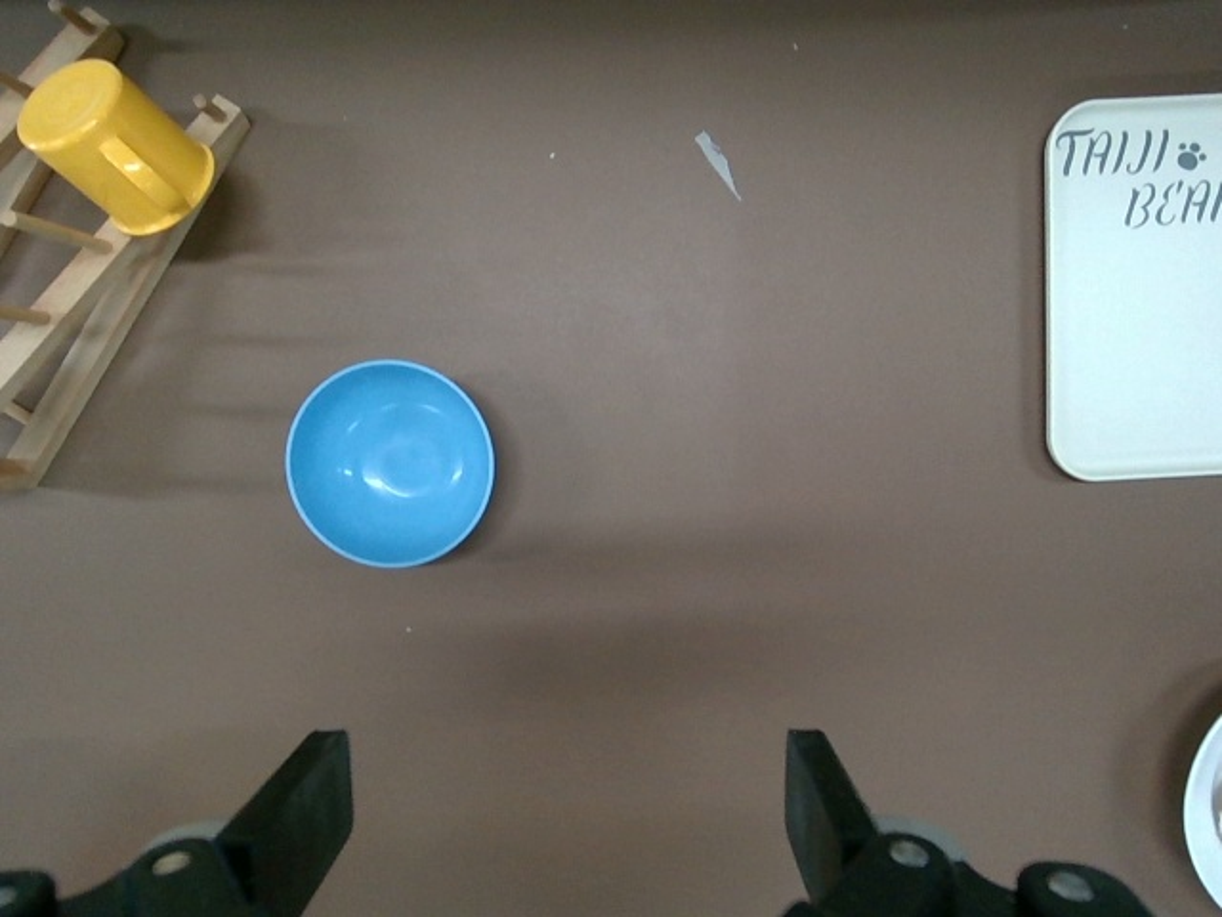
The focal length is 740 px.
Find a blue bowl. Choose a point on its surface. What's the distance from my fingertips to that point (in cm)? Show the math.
Where the fingertips would meet: at (570, 746), depth ≈ 16.4 cm
Blue bowl: at (388, 457), depth ≈ 51.2 cm
Forward = object depth - fingertip depth = 51.2 - 16.4 = 34.8 cm
Right of the fingertips ≈ -14.8 cm
Down from the fingertips ≈ -6.9 cm
Distance = sqrt(forward^2 + right^2 + down^2) = sqrt(34.8^2 + (-14.8)^2 + (-6.9)^2) = 38.4 cm
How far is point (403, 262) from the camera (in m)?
0.517
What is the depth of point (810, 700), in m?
0.543
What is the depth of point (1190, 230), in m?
0.522
